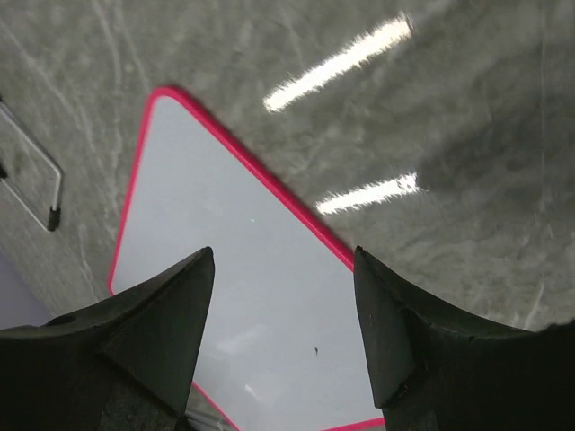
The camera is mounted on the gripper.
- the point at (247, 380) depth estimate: 37 cm
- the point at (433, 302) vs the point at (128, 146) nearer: The point at (433, 302)
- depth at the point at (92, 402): 6 cm
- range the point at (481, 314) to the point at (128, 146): 27 cm
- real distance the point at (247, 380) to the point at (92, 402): 33 cm
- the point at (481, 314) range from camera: 18 cm
